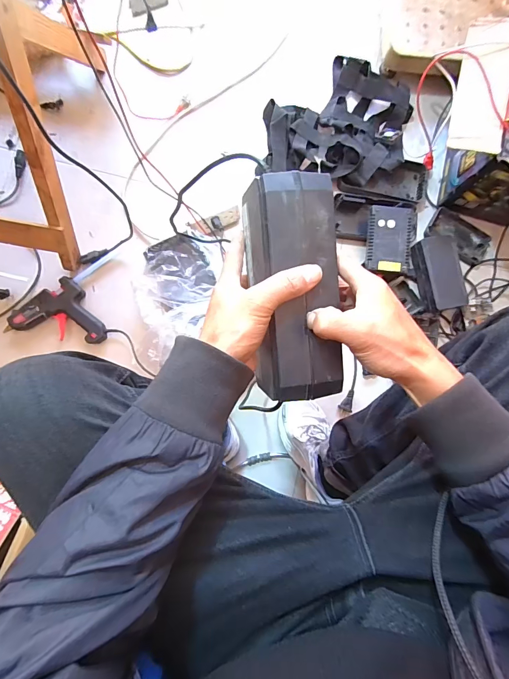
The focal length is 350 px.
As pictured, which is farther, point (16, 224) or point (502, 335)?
point (16, 224)

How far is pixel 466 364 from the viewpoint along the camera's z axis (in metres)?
0.425

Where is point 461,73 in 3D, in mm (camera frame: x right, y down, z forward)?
(422, -541, 719)

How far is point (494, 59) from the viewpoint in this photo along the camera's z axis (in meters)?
0.710

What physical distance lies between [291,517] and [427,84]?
1.060 meters

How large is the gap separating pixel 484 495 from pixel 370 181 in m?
0.803

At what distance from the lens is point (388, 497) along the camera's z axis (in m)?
0.375

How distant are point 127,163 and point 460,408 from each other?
841 millimetres

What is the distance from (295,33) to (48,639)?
1168 mm

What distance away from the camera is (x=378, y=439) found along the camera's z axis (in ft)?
1.866

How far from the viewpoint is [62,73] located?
801 millimetres

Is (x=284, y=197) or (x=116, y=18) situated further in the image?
(x=116, y=18)

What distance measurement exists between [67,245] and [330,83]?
0.732 meters

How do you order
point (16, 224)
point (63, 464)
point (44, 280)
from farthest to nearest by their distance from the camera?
point (44, 280) > point (16, 224) > point (63, 464)

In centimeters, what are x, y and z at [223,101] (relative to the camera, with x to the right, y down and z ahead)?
(-7.6, -57.6, 85.5)

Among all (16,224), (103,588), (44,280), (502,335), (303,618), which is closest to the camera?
(103,588)

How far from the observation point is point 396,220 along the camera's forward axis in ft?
2.629

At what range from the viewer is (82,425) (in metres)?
0.305

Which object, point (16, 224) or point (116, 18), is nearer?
point (16, 224)

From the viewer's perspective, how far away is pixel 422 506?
362mm

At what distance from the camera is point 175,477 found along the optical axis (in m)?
0.271

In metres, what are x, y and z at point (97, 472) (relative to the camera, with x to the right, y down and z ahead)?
(-0.121, 0.102, 0.272)

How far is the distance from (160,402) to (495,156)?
793mm
